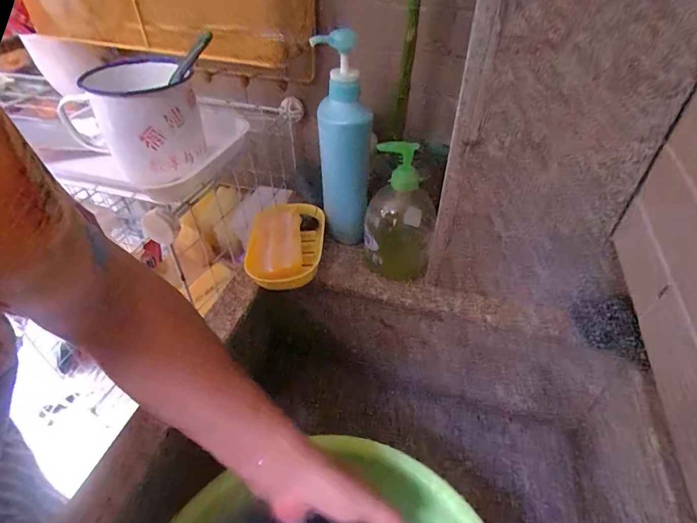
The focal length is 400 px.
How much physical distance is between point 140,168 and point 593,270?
0.49m

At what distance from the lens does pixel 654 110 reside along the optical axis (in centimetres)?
33.1

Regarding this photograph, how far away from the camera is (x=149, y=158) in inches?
15.99

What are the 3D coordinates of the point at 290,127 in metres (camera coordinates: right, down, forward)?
(-0.089, -0.206, 0.611)

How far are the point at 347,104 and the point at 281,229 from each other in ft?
0.56

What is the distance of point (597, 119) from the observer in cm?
33.6

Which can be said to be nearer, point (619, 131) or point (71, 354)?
point (619, 131)

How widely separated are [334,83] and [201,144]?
0.16m

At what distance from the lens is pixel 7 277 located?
243mm

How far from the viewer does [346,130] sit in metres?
0.45

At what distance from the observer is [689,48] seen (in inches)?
11.51

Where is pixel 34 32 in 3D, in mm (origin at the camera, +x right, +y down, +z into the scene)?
(-414, -303, 524)

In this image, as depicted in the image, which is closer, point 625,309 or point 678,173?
point 678,173

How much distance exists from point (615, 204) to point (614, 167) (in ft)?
0.14

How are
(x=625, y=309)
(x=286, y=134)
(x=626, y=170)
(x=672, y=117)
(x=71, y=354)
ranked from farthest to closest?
1. (x=71, y=354)
2. (x=286, y=134)
3. (x=625, y=309)
4. (x=626, y=170)
5. (x=672, y=117)

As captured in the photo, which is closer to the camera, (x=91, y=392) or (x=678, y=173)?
(x=678, y=173)

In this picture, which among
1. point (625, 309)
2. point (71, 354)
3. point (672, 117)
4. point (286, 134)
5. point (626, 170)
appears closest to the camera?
point (672, 117)

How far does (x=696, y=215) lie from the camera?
1.228 ft

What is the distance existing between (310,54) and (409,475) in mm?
489

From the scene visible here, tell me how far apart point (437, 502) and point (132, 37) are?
62.9 centimetres

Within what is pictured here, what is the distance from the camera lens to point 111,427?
38.03 inches

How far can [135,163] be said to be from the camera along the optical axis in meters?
0.41

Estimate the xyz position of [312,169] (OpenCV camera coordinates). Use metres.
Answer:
(-0.059, -0.150, 0.643)
